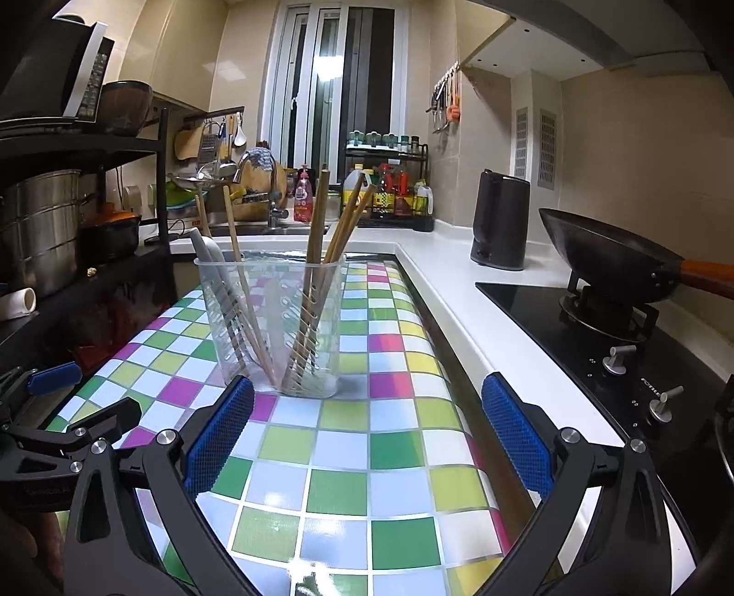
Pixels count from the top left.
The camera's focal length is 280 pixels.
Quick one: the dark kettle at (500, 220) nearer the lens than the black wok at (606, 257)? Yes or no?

No.

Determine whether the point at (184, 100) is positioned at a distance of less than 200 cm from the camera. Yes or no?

Yes.

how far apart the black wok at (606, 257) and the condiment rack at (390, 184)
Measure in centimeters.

106 cm.

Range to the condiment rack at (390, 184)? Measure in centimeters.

120 cm.

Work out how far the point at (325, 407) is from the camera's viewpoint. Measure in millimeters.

285 mm.

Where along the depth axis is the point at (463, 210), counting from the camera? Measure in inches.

37 in.

